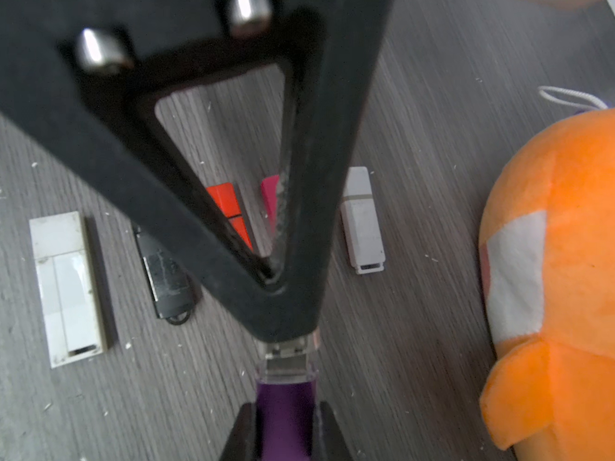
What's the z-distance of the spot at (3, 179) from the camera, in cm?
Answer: 12.6 cm.
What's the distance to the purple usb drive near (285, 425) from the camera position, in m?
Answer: Somewhere near 0.086 m.
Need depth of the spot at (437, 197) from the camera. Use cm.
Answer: Approximately 20.1 cm.
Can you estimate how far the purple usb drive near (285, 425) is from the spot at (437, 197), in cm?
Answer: They're about 15.9 cm apart.
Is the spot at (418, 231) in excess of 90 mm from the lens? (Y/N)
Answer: Y
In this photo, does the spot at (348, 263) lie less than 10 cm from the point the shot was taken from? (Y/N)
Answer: N
